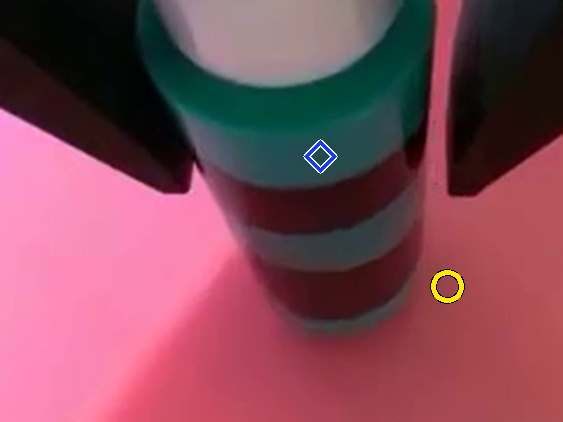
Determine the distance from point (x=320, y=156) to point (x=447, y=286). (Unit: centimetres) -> Looks like 7.6 centimetres.
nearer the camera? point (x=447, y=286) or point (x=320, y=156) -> Point (x=320, y=156) is nearer.
